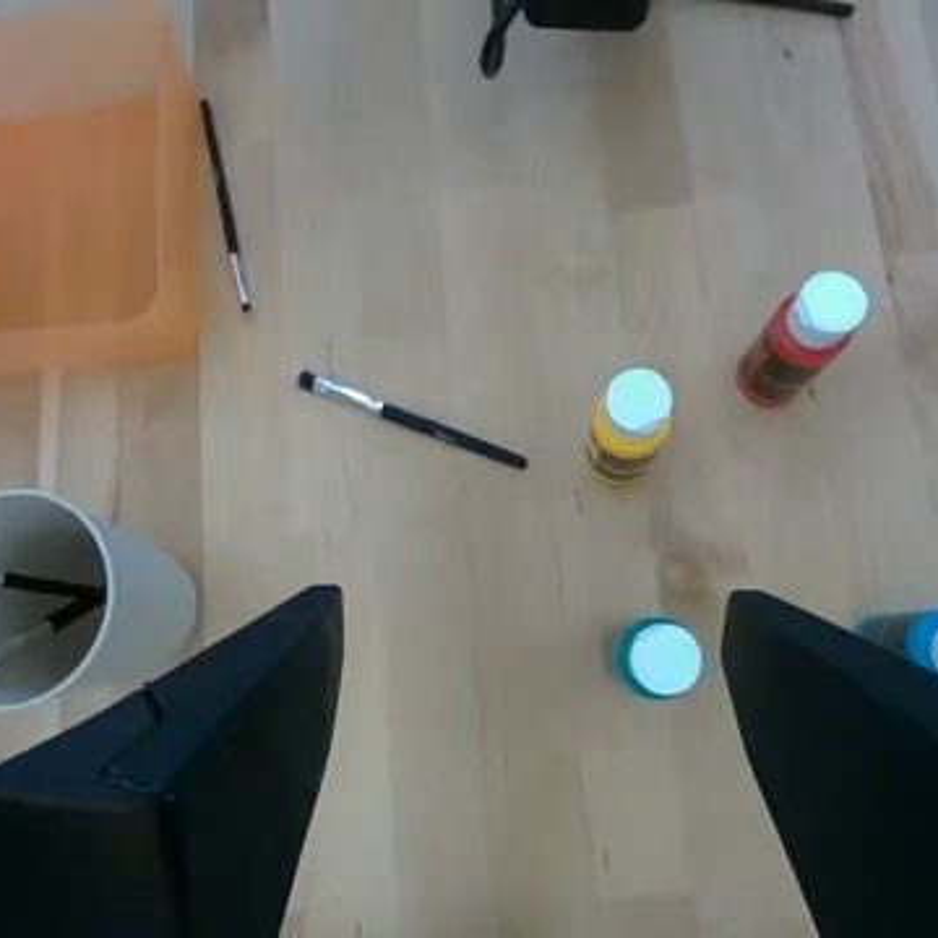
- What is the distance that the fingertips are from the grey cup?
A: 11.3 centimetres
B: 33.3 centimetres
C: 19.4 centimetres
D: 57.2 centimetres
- B
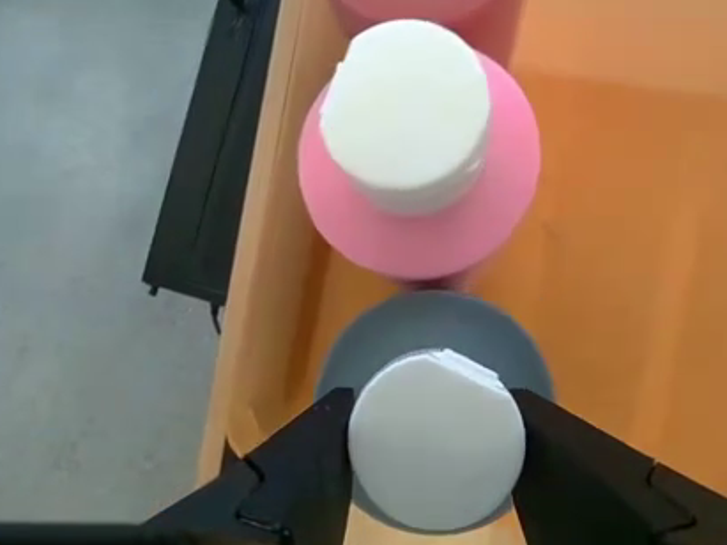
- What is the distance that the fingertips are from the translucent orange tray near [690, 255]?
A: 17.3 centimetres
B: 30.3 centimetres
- A
